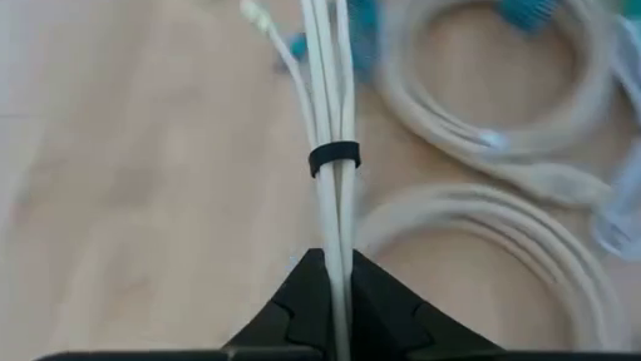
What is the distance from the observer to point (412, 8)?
0.238 m

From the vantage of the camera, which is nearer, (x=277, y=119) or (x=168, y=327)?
(x=168, y=327)

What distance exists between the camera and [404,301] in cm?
7.5

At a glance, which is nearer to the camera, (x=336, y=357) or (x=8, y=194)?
(x=336, y=357)

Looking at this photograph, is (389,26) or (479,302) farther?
(389,26)

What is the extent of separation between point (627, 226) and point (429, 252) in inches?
3.53

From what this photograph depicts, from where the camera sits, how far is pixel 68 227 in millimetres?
209

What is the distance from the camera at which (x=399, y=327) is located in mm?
65

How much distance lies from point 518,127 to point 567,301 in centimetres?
9.2

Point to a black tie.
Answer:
(335, 157)

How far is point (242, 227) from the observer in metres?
0.207

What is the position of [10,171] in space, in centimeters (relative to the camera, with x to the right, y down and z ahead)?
(-17.9, -0.6, 22.2)

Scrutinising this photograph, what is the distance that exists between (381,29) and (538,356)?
22.7cm

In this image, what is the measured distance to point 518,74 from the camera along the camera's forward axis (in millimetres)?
238

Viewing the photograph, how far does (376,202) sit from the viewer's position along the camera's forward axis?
211 millimetres

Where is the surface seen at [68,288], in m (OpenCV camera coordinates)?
(-0.129, 0.055, 0.197)

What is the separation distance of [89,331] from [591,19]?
0.999 feet

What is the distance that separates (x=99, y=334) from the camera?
7.42 inches
